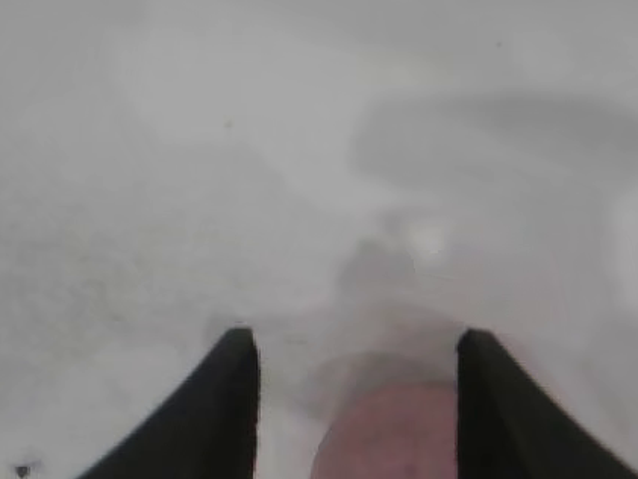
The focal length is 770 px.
Q1. Quick one: the surface at (40, 320) or the surface at (414, 422), which is farther out from the camera?
A1. The surface at (40, 320).

Q2. Depth reading at the surface at (194, 293)?
A2. Approximately 0.268 m.

Q3. Say the depth of the surface at (25, 350).
A3. Approximately 0.283 m.

Q4. Which is the more faraway one, the surface at (600, 182) or the surface at (143, 231)?
A4. The surface at (143, 231).

Q5. What's the range from the camera to the surface at (491, 361)?
A5. Approximately 0.110 m.

